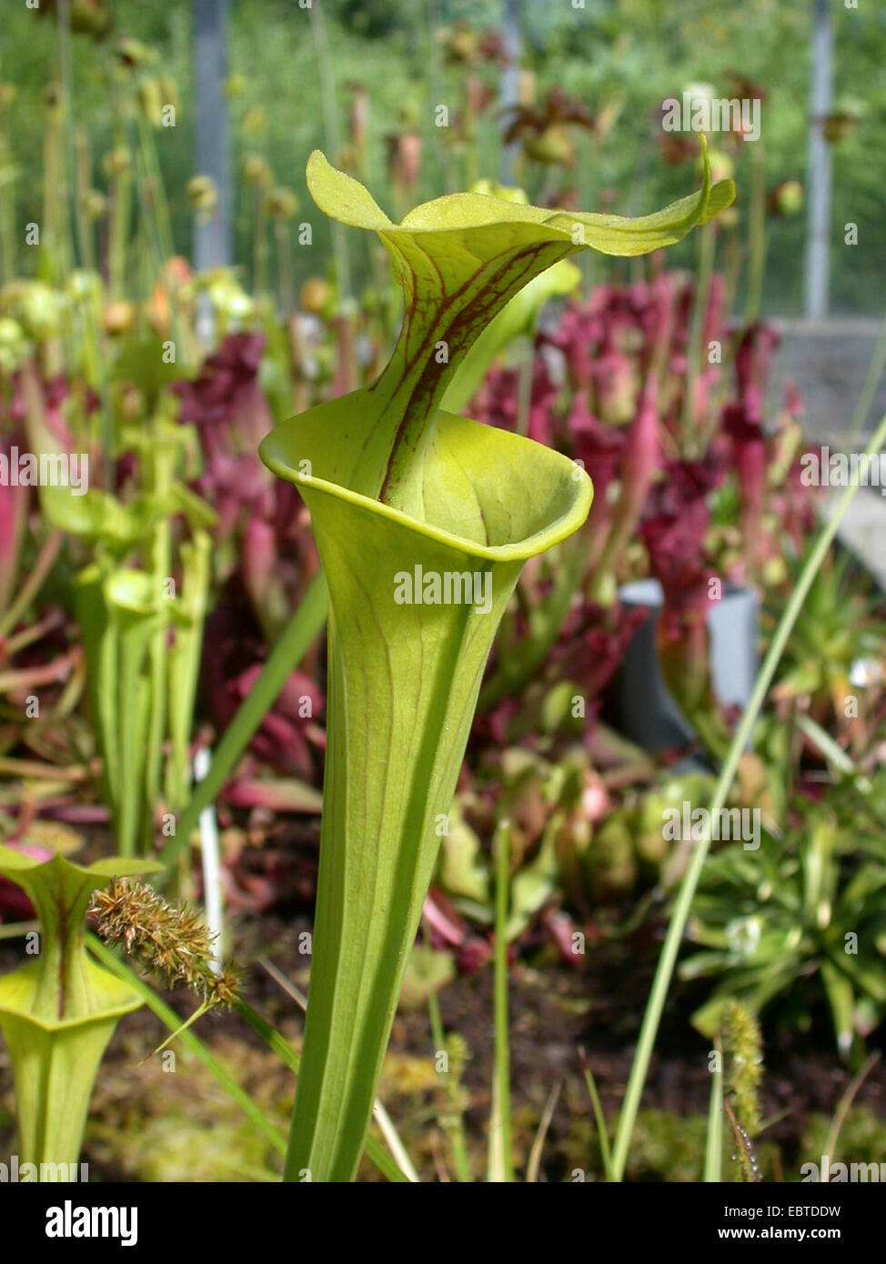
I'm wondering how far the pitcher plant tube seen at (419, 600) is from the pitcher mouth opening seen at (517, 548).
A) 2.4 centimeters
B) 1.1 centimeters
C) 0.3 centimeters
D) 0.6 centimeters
A) 2.4 centimeters
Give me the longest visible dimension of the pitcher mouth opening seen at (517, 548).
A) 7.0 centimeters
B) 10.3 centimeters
A) 7.0 centimeters
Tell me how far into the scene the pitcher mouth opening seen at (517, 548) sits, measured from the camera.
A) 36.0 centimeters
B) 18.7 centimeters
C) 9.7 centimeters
A) 36.0 centimeters
